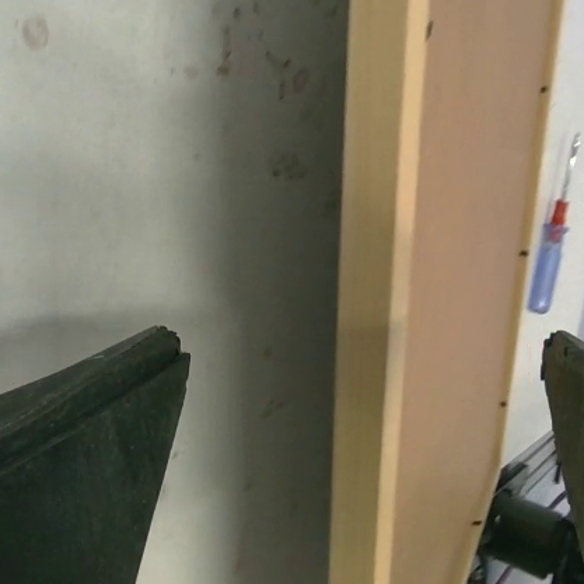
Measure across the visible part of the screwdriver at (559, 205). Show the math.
Real span ~ 17.4 cm
Edges: (537, 313), (575, 135)
Span in the image = sqrt((575 - 537)**2 + (313 - 135)**2) = 182 px
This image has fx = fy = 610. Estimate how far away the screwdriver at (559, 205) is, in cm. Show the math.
Depth = focal length * real span / span in the image = 610 * 17.4 / 182 = 58.3 cm
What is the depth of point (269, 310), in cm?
23.6
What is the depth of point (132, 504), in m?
0.118
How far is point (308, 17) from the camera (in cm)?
22.2
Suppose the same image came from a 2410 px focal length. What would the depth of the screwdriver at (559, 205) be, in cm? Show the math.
Depth = focal length * real span / span in the image = 2410 * 17.4 / 182 = 230.4 cm
